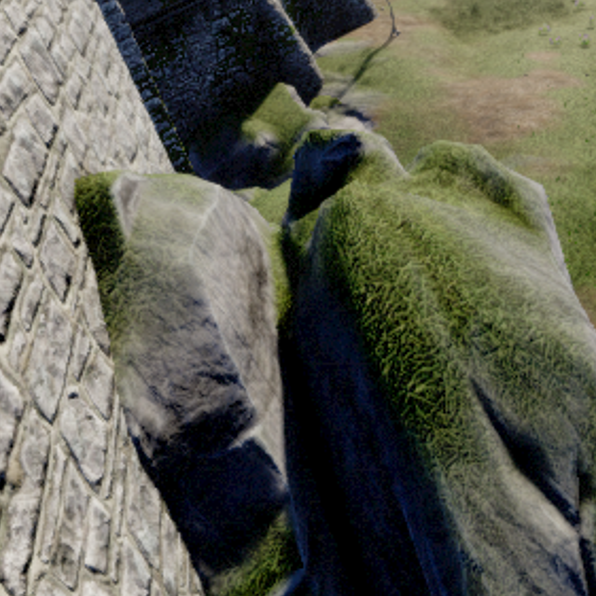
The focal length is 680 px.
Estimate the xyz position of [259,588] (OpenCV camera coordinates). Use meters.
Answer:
(-0.29, 2.34, 5.71)

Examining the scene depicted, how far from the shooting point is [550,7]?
3836 centimetres

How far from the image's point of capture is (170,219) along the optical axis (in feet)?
19.9

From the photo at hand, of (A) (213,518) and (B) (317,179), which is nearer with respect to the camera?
(A) (213,518)

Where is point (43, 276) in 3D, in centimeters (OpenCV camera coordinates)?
(-167, -16, 457)

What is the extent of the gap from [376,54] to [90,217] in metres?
33.5

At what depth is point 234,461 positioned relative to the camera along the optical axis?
5.81 metres

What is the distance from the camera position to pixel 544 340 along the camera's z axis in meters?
5.95

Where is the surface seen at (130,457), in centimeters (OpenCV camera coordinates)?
(-119, 113, 504)

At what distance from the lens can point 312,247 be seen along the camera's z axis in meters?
6.71

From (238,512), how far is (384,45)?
3510cm

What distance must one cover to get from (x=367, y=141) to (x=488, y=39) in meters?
33.4

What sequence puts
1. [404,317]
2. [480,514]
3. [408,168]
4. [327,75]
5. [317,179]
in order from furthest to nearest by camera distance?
1. [327,75]
2. [408,168]
3. [317,179]
4. [404,317]
5. [480,514]

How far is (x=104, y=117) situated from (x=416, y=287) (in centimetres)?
411

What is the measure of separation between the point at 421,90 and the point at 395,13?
1146cm

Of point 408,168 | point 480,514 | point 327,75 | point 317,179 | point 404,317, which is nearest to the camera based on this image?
point 480,514

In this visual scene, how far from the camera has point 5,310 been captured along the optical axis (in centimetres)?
392

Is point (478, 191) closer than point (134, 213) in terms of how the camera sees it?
No

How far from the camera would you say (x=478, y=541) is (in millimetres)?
5081

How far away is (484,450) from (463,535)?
2.24 feet

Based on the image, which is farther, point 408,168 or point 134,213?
point 408,168

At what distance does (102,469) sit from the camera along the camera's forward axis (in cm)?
451

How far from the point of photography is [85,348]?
4.88 metres
